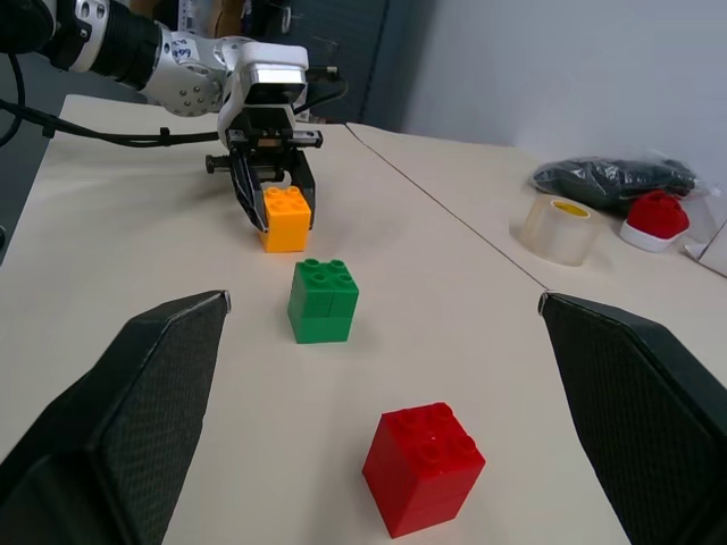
The spot at pixel (643,395) sits 7 cm from the camera.
The depth at the red cube at (424,468) is 16 cm.
Of the spot at pixel (374,224) and the spot at pixel (306,229), the more distant from the viewpoint is the spot at pixel (374,224).
Weighing the spot at pixel (414,506) against the spot at pixel (253,166) for camera distance, the nearer is the spot at pixel (414,506).
The estimated distance from the red cube at (424,468) to the spot at pixel (217,194) is 33 cm.
In this image, the depth of the spot at pixel (217,194) is roughly 41 cm.
The distance separating the spot at pixel (643,395) and the spot at pixel (414,506) is roughly 12 cm.
